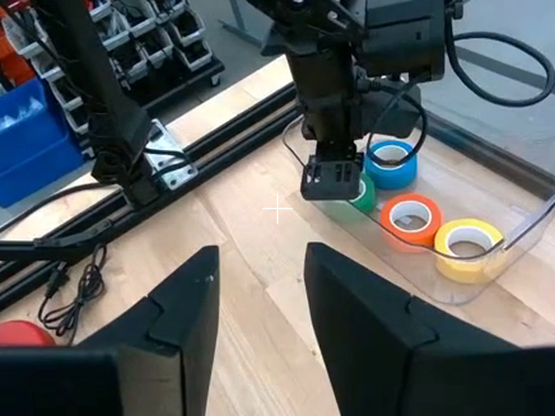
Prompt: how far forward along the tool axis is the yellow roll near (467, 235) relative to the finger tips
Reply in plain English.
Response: 28 cm more.

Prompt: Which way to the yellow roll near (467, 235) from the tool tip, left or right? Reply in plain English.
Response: Going by the photo, right.

